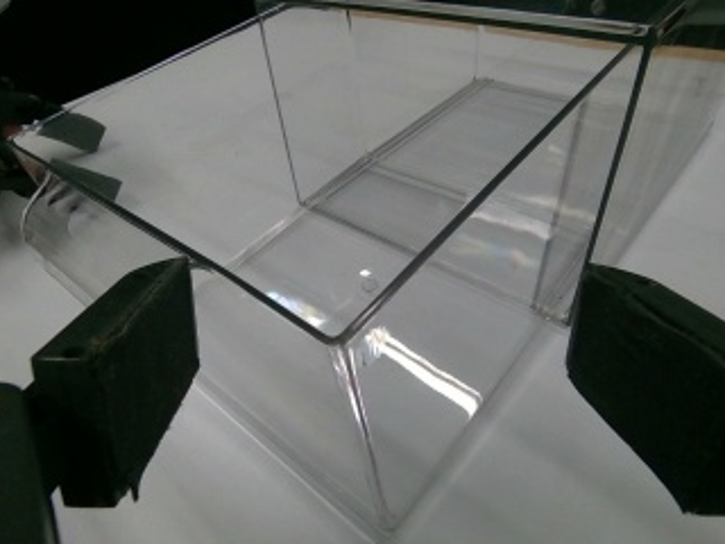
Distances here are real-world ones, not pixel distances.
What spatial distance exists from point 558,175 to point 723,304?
0.336 feet

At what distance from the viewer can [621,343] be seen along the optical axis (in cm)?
8.4

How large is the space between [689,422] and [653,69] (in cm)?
9.9

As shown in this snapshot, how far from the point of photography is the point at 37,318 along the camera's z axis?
23.3cm

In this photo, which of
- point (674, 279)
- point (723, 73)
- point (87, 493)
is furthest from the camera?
point (723, 73)

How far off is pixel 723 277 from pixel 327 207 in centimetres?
18.3

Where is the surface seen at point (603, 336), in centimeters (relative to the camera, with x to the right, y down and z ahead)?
(4.2, 1.1, 8.8)

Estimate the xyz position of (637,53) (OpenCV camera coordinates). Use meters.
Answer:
(0.068, -0.054, 0.124)

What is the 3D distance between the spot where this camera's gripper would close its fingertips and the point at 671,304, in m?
0.056

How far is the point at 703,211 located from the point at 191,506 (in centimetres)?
25.8

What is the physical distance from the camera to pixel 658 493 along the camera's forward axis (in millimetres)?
152

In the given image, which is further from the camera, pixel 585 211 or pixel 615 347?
pixel 585 211

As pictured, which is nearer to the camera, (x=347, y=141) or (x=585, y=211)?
(x=585, y=211)

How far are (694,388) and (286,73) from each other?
196mm

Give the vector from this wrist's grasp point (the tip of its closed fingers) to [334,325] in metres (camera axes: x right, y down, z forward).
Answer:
(-0.016, 0.016, 0.100)

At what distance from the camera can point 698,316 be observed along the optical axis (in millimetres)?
77

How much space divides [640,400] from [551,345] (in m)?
0.117

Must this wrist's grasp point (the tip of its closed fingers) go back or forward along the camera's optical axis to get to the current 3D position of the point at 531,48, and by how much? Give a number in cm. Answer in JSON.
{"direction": "forward", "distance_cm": 3.3}

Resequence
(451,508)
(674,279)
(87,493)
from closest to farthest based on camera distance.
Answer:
(87,493)
(451,508)
(674,279)

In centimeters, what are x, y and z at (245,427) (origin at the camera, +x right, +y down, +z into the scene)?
(-4.3, 5.7, 18.0)

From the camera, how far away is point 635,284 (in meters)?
0.087

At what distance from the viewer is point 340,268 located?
0.781 ft

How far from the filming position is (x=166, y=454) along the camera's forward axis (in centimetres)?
17.6

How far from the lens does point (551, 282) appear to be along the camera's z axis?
0.619 feet

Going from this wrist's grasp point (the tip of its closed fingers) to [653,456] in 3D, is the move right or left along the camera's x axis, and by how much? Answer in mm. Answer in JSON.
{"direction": "right", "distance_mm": 42}

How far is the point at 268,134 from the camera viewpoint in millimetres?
349

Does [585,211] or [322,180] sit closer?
[585,211]
